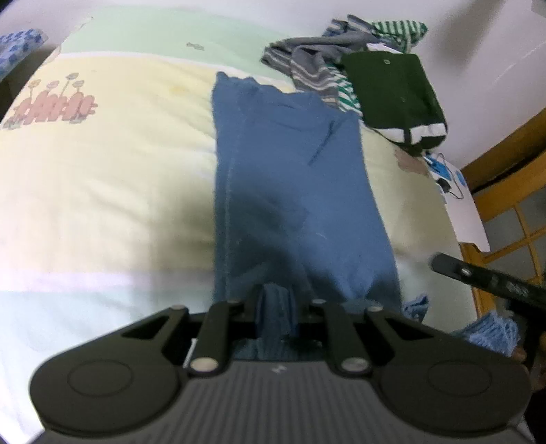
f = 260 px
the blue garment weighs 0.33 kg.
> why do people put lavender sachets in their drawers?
they make the clothes smell nice and can help keep moths away.
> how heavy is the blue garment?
it weighs 0.33 kg.
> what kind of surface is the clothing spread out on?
a pale sheet with printed designs
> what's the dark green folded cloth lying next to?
a pile of grey and striped fabric
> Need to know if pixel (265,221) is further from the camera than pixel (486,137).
No
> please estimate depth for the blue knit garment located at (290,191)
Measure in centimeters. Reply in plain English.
The blue knit garment located at (290,191) sits about 26.2 centimeters away.
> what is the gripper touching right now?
it's touching the near end of the blue garment.
